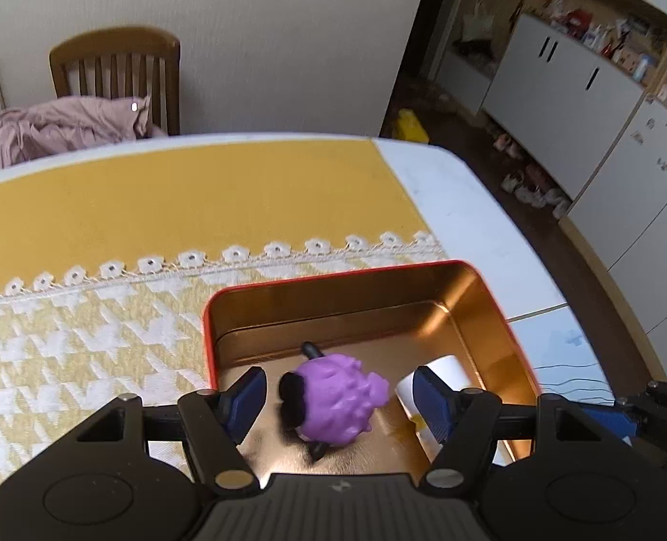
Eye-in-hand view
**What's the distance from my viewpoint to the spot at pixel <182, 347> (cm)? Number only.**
23.2

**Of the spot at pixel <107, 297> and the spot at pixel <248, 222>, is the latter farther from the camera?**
Yes

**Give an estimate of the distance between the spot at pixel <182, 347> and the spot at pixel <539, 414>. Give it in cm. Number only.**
22.2

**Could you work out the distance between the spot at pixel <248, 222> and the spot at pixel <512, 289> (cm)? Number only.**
26.3

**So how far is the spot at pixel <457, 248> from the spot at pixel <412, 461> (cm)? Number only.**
21.8

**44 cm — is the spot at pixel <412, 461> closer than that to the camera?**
Yes

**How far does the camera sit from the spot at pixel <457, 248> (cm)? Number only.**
35.1

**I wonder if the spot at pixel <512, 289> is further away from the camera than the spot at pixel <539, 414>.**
Yes

